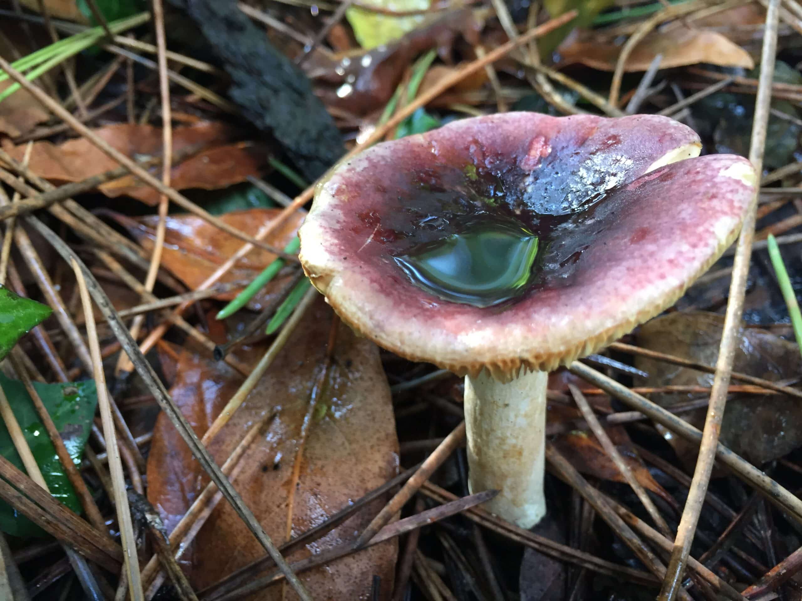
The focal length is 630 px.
* **the mushroom stem width (real):** 0.013 m.
* **the mushroom located at [517, 256] aperture needed:** 0.061 m.
* **the small stick located at [260, 368] real width:** 0.002 m.
